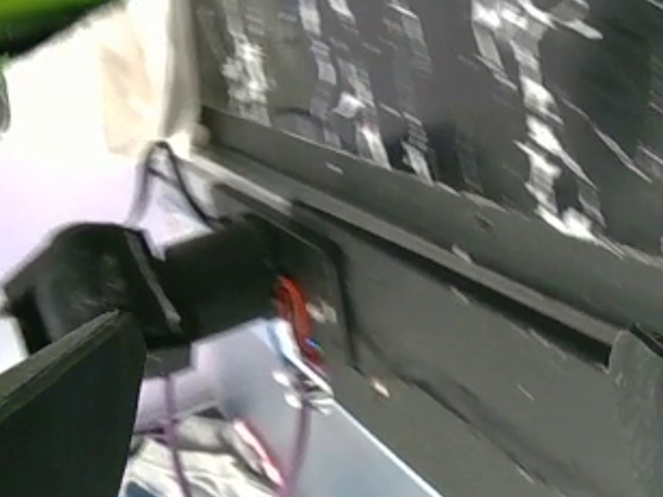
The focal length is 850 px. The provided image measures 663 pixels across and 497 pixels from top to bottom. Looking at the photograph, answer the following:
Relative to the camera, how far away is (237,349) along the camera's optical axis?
699mm

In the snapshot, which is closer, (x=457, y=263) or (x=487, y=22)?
(x=487, y=22)

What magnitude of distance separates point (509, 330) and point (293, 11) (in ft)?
0.62

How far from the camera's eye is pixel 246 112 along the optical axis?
0.51m

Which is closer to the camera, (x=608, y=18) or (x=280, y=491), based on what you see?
(x=608, y=18)

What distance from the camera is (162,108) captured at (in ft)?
1.85

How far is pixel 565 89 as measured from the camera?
0.797 feet

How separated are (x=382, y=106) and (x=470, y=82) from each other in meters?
0.07

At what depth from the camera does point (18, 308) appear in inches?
18.16

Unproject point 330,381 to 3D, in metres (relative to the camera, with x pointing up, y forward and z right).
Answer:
(-0.080, 0.507, 0.000)

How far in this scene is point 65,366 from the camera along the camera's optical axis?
0.12 m

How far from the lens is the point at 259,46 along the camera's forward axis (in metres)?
0.46

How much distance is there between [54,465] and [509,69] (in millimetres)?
197

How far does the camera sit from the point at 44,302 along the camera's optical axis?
45.7 centimetres

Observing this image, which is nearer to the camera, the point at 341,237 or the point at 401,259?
the point at 401,259

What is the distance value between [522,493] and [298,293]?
0.20m

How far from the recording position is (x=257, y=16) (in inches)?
17.58

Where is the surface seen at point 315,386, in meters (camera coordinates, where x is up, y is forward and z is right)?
(-0.087, 0.536, -0.010)

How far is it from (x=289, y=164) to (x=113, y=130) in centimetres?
15.5

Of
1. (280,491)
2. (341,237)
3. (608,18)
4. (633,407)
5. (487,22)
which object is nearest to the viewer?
(633,407)

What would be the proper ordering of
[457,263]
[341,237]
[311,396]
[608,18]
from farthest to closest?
[311,396]
[341,237]
[457,263]
[608,18]

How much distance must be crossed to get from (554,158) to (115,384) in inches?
6.51

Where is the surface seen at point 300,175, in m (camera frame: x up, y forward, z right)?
(0.040, 0.468, -0.017)
